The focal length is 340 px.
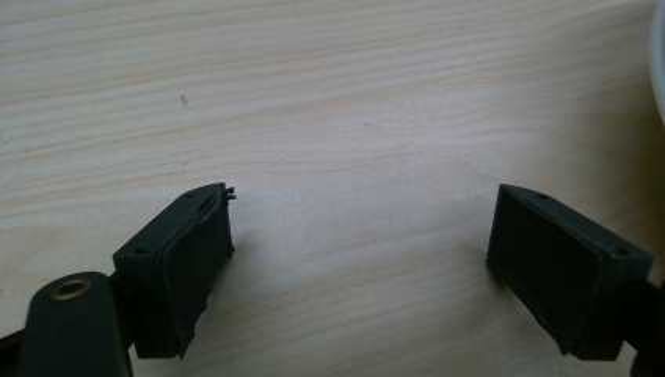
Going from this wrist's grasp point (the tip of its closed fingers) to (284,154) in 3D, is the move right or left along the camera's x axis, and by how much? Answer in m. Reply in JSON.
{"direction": "left", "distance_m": 0.027}

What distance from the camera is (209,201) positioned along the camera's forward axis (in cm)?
8.3

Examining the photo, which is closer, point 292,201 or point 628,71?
point 292,201

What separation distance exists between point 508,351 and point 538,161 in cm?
6.5

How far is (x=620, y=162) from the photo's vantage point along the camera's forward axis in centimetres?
11.8

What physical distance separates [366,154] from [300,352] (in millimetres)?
65

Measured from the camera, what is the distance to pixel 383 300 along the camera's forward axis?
0.309ft

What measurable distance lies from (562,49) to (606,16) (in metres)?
0.037

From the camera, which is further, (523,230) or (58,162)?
(58,162)

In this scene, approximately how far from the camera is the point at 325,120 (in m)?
0.126

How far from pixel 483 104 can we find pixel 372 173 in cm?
5.5

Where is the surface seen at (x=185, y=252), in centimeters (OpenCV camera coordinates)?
(-2.9, 1.3, 6.9)

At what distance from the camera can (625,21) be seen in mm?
157

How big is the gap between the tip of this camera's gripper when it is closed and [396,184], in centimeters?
1.3

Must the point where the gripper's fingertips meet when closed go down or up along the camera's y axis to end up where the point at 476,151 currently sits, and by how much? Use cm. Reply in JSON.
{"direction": "up", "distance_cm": 1.9}

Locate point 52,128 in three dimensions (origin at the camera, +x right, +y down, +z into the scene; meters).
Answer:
(-0.102, -0.022, 0.123)

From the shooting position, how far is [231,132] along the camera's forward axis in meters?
0.122

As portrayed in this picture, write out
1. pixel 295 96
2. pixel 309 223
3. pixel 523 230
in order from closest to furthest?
1. pixel 523 230
2. pixel 309 223
3. pixel 295 96

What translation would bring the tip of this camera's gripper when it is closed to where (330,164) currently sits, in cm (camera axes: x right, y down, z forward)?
(-1.1, -1.5, 0.4)

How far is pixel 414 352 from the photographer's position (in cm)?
8.8

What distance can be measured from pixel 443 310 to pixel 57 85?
16.4cm

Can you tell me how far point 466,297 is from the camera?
0.095 metres

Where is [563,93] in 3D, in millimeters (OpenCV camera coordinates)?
(93, -37, 134)

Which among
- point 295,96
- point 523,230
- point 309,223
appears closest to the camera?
point 523,230

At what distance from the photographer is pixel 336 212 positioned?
0.107 metres

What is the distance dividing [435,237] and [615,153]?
7.7 centimetres

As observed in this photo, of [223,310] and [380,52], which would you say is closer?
[223,310]
